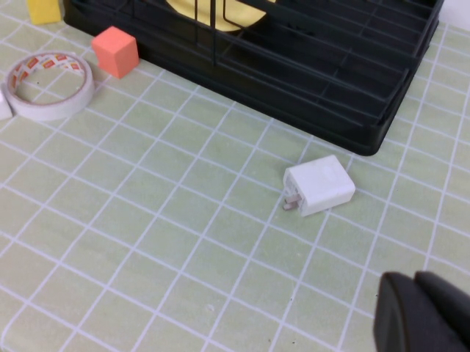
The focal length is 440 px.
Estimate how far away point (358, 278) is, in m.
0.414
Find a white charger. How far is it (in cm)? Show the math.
Location: (318, 185)
Endpoints: (285, 196), (348, 174)
Size in pixels = sqrt((348 - 285)^2 + (196 - 174)^2) = 67 px
Real size ≈ 6.6 cm
Depth = focal length * real size / size in pixels = 440 * 6.6 / 67 = 43.3 cm
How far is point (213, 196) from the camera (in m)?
0.451
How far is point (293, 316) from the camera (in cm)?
38.8
